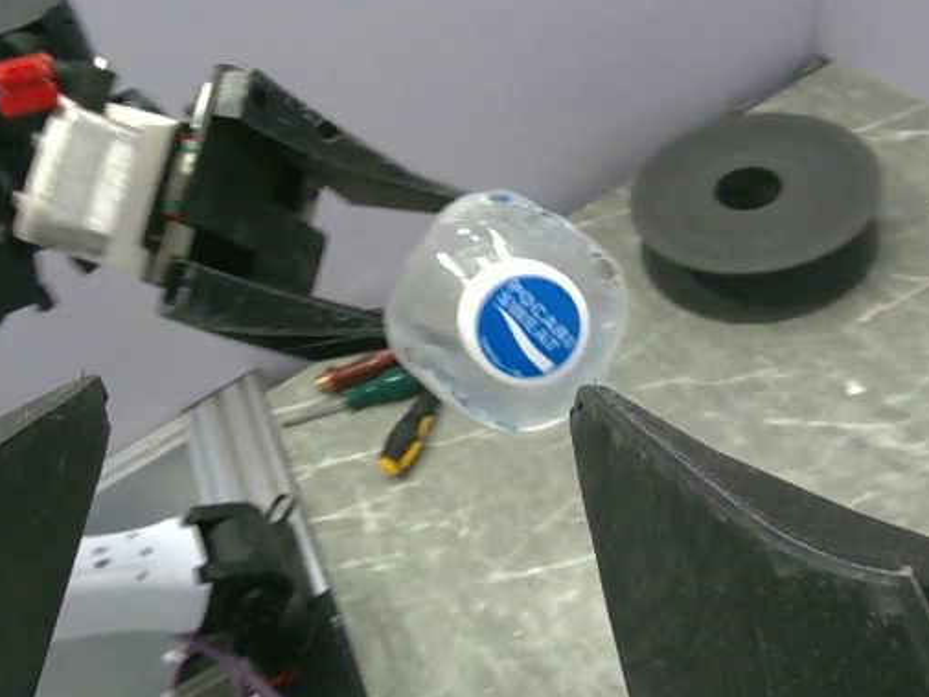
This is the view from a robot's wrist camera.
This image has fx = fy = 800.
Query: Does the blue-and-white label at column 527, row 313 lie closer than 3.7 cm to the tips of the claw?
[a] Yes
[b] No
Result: [b]
